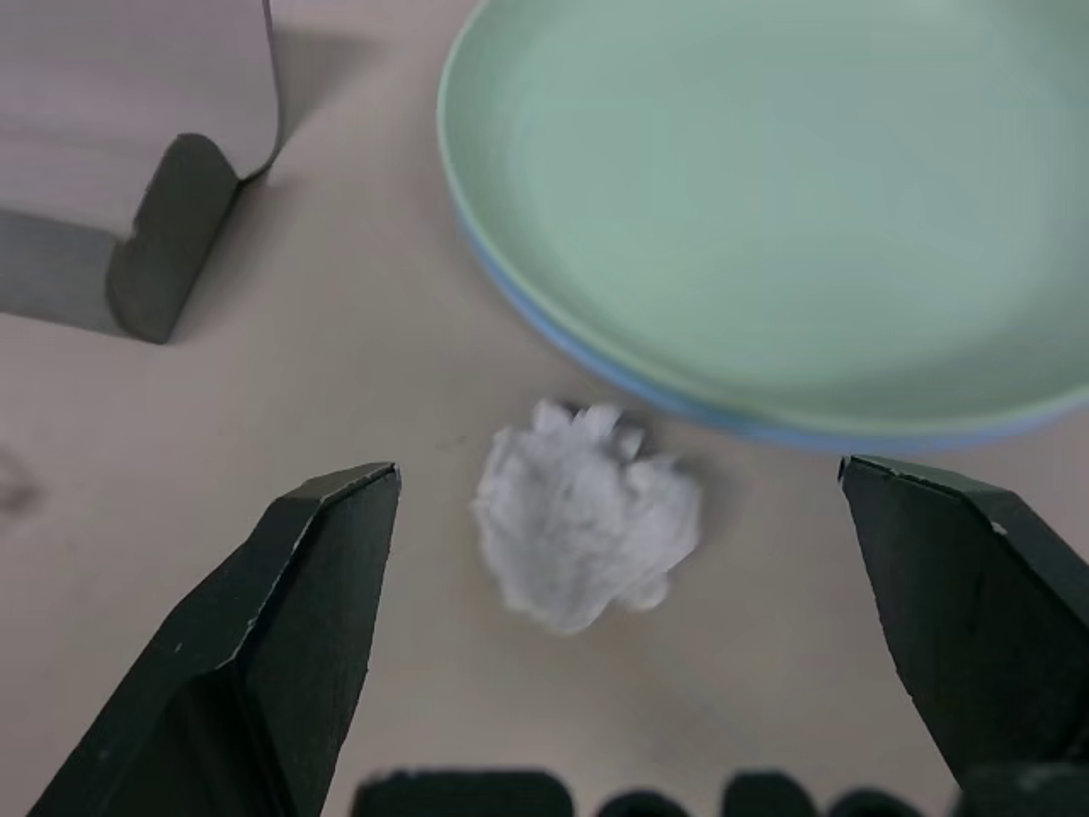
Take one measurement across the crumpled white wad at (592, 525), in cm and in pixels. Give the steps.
Physical span ≈ 4.9 cm
Edges: (485, 461), (672, 573)
Span in pixels = √((672 - 485)² + (573 - 461)²) = 218 px
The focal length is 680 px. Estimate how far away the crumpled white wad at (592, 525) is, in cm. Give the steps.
Depth = focal length × physical span / span in pixels = 680 × 4.9 / 218 = 15.3 cm
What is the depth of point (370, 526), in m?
0.09
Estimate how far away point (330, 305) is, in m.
0.18
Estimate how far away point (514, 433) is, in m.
0.16
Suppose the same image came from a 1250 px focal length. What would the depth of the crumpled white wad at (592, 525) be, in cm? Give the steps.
Depth = focal length × physical span / span in pixels = 1250 × 4.9 / 218 = 28.1 cm
